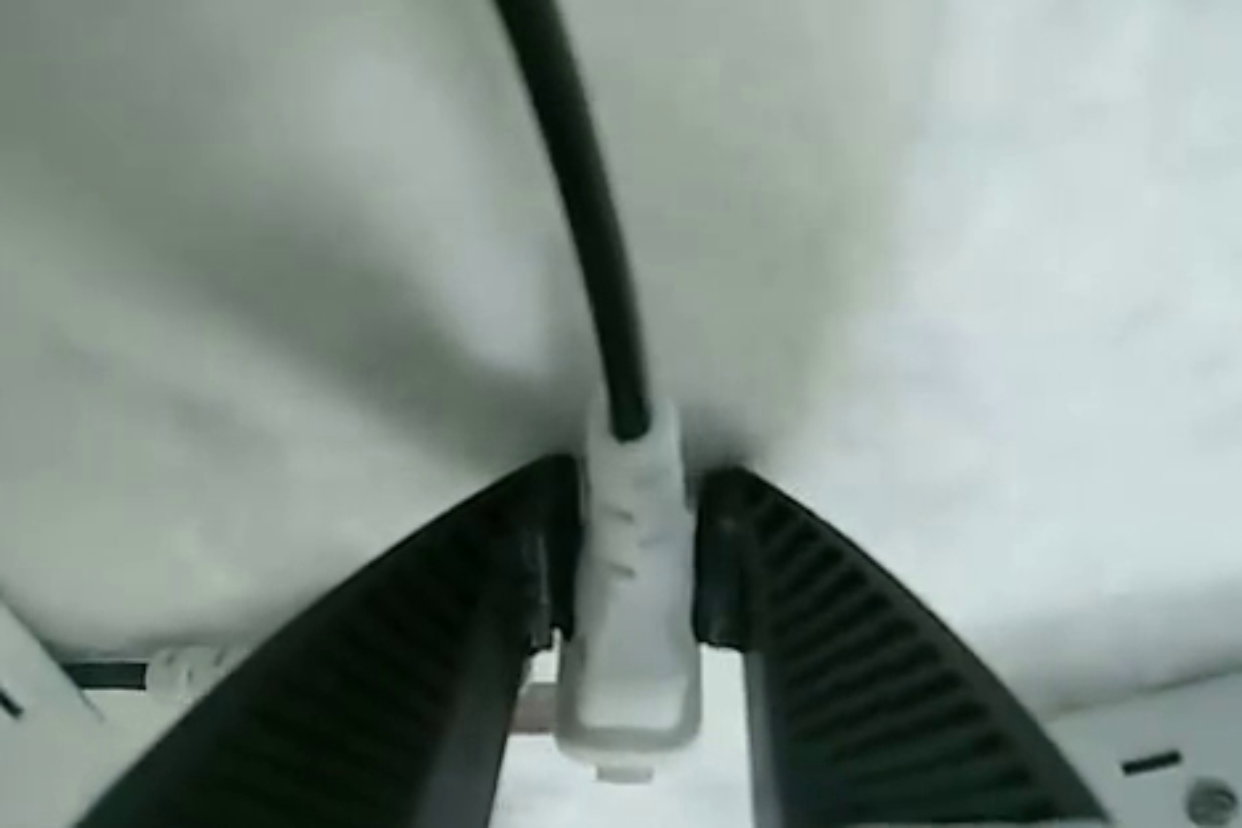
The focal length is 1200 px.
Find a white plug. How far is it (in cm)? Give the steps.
Location: (630, 659)
Opposite edges: (577, 591), (691, 591)
Apparent size = 691 - 577 = 114 px
Real size: about 1.1 cm
Distance from the camera = focal length * real size / apparent size = 1200 * 1.1 / 114 = 11.6 cm
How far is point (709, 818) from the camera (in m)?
0.19
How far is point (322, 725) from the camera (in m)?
0.09
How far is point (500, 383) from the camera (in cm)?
10.8
